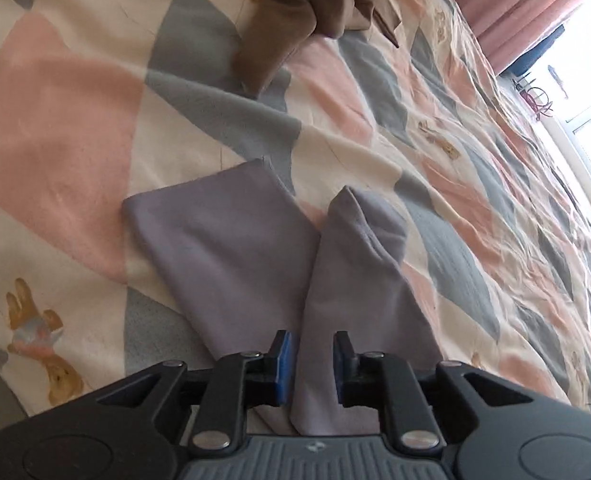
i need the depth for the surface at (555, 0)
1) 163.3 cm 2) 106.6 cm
2
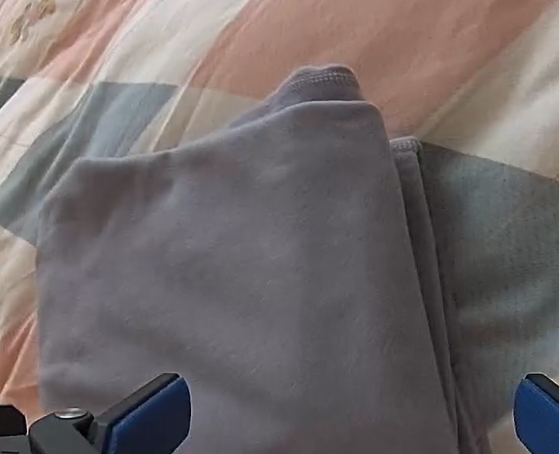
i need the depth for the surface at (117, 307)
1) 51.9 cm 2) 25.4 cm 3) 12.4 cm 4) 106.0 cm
2
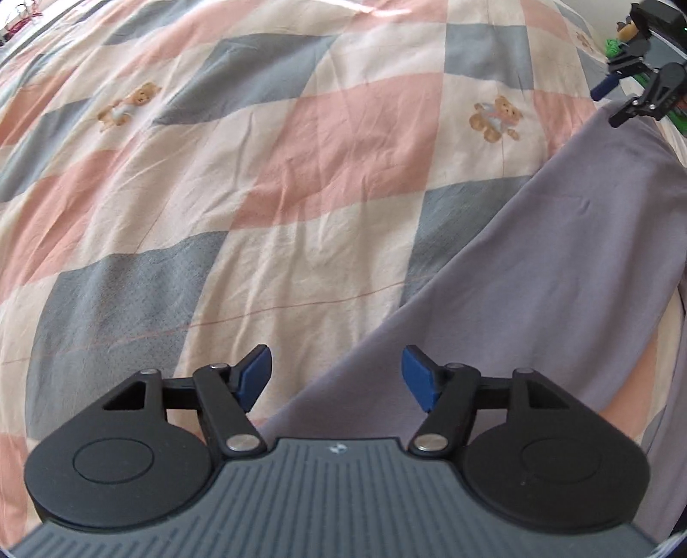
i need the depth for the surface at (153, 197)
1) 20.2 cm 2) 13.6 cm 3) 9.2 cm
1
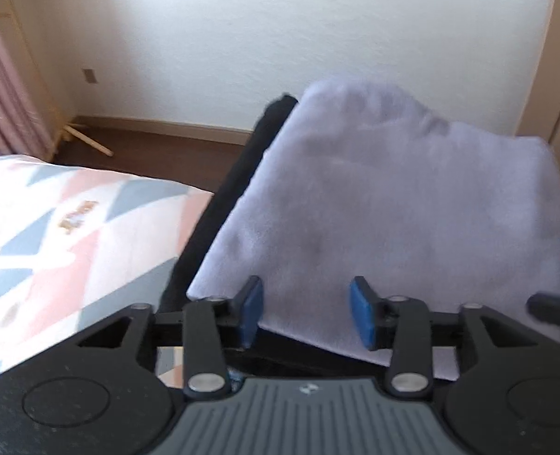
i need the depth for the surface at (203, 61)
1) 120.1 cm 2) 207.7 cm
1
